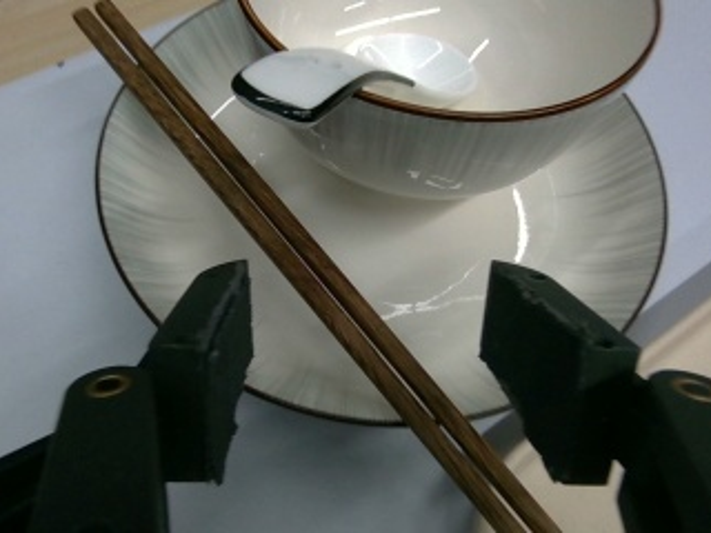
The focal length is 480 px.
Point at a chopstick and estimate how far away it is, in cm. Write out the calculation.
Position in the image: (381, 354)
Edge pixels: (295, 288), (329, 260)
Apparent span = sqrt((329 - 295)^2 + (288 - 260)^2) = 44 px
Actual span: about 1.2 cm
Distance = focal length * actual span / apparent span = 480 * 1.2 / 44 = 13.1 cm
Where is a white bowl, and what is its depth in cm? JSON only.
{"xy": [556, 52], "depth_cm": 15.3}
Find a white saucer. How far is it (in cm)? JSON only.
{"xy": [576, 223], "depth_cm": 16.6}
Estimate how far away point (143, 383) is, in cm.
6.6
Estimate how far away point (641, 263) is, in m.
0.143
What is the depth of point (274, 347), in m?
0.147
